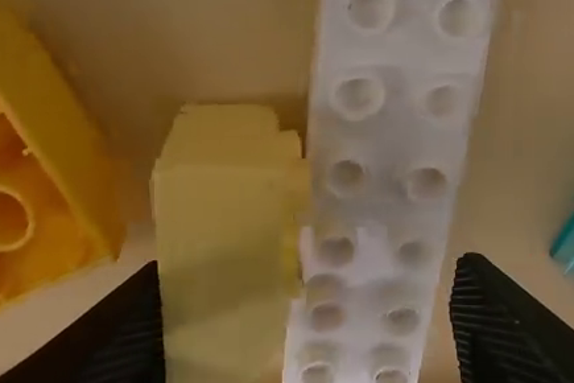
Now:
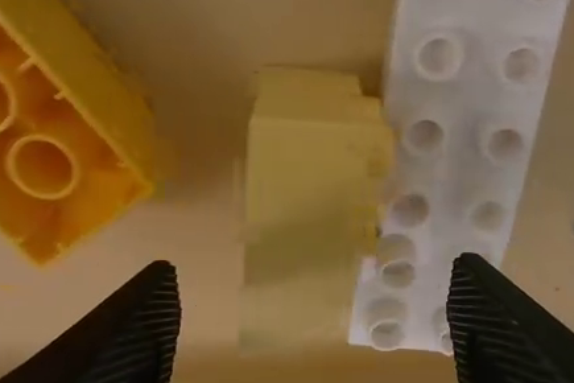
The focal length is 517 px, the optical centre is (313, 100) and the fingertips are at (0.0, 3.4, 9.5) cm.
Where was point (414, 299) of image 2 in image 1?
[347, 339]
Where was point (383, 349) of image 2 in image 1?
out of view
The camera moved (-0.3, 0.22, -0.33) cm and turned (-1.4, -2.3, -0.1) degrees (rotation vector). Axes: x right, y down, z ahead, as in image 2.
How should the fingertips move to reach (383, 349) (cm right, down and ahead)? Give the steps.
Match in image 1: out of view, so can't triangulate
Depth ≈ 12.5 cm
Right of the camera = (x − centre x) × depth / focal length = (383 − 313) × 12.5 / 517 = 1.7 cm
Down from the camera = (y − centre y) × depth / focal length = (349 − 100) × 12.5 / 517 = 6.0 cm
From the fingertips = (right, down, depth) − fingertips = (1.7, 6.0, 12.5) − (0.0, 3.4, 9.5) = (1.7, 2.6, 3.0) cm
Is that point where the fingertips would close? no
